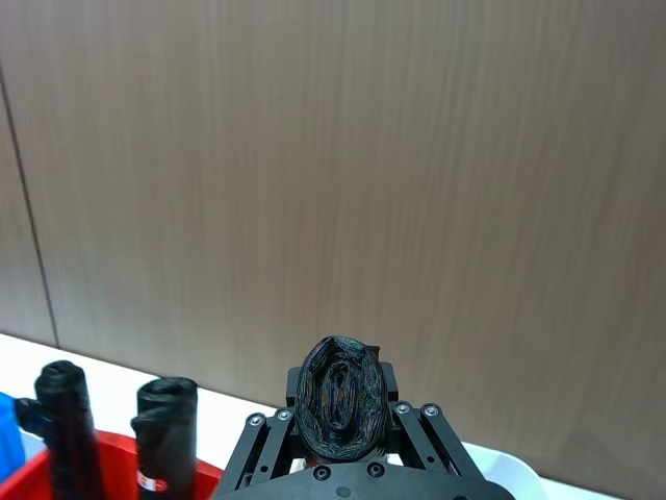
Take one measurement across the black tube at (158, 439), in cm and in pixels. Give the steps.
True size: about 4.4 cm
Opposite edges: (136, 439), (195, 439)
Size in pixels = 195 - 136 = 59 px
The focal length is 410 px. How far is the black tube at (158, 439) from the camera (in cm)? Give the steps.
Distance from the camera = focal length * true size / size in pixels = 410 * 4.4 / 59 = 30.6 cm
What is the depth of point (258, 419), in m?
0.142
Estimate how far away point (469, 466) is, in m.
0.123
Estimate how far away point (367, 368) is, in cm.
14.2
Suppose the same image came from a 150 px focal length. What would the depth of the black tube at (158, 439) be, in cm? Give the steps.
Distance from the camera = focal length * true size / size in pixels = 150 * 4.4 / 59 = 11.2 cm
